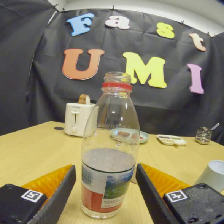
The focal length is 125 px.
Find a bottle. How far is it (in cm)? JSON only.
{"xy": [109, 147], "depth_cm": 11.3}
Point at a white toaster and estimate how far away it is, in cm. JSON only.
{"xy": [77, 118], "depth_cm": 54.1}
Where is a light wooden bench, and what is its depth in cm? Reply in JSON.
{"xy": [10, 159], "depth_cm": 24.4}
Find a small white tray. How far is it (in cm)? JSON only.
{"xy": [171, 140], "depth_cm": 57.3}
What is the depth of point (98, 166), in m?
0.111
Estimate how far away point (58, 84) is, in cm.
83.0
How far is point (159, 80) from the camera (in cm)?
82.7
